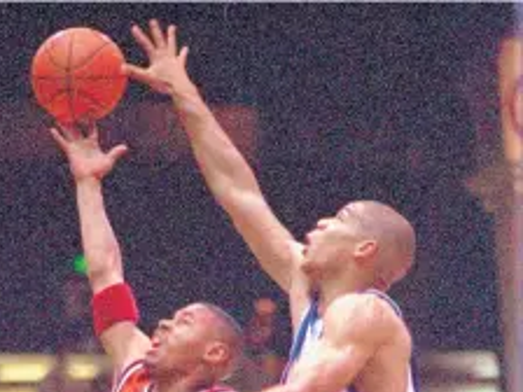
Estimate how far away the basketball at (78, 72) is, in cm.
917.2
